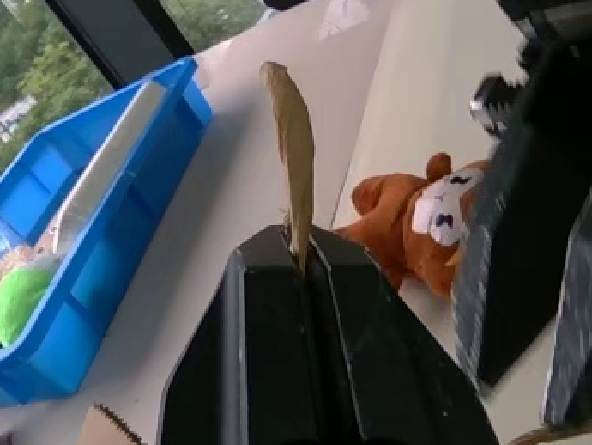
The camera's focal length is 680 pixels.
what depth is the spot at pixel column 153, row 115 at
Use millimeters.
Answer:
approx. 568 mm
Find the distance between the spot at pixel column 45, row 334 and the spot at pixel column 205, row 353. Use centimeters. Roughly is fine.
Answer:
approx. 38 cm
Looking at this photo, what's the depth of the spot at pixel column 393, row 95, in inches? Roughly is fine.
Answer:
approx. 19 in
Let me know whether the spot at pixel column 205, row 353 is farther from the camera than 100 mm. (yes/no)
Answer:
no
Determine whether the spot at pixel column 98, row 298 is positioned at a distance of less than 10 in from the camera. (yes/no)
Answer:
no
